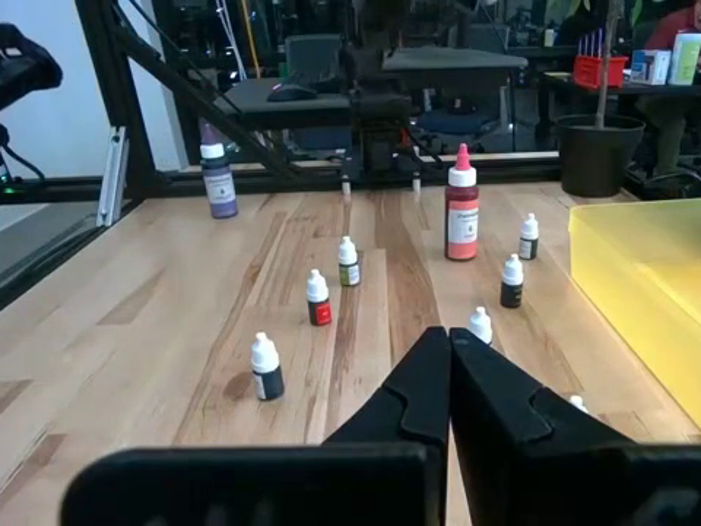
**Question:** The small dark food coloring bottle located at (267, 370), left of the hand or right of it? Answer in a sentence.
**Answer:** For alignment with the small dark food coloring bottle located at (267, 370), the direction of travel is left.

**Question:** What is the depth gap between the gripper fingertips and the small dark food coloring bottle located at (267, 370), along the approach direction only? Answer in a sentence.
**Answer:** Along the tool axis, the small dark food coloring bottle located at (267, 370) sits beyond the tool tip by 17.8cm.

